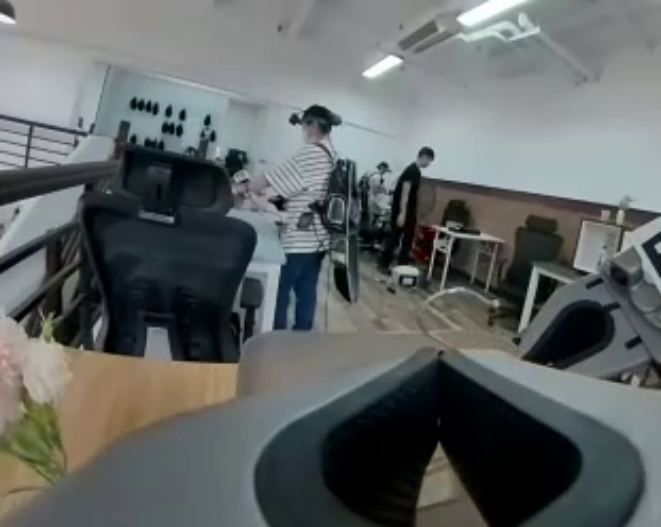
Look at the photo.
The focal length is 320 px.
Tell me the distance between the camera and the spot at [615, 234]. No need to be exact.
From the look of it, the spot at [615, 234] is 186 cm from the camera.
If you measured straight from the black office chair near [171, 264] to the spot at [149, 194] with a ruler, what would you get? No need to be exact.
The 3D distance between the black office chair near [171, 264] and the spot at [149, 194] comes to 21 cm.
What's the camera depth reading for the black office chair near [171, 264]? No need to be exact.
The black office chair near [171, 264] lies at roughly 95 cm from the camera.
Which sits in front relative to the camera, the spot at [366, 124] or the spot at [396, 15]?
Of the two, the spot at [366, 124] and the spot at [396, 15], the one nearest the camera is the spot at [396, 15].
The spot at [328, 311] closer than the spot at [149, 194]? Return a boolean.
false
What's the 3D distance the spot at [328, 311] to the spot at [319, 18]? No need to be exact.
Between the spot at [328, 311] and the spot at [319, 18], the distance is 432 cm.
What is the direct line distance between the spot at [615, 234] and the spot at [396, 15]? No need to be exact.
Measured in 3D, the distance from the spot at [615, 234] to the spot at [396, 15] is 380 cm.
Give me the depth of the spot at [154, 13]. No need to be exact.
The range from the camera to the spot at [154, 13] is 426 cm.
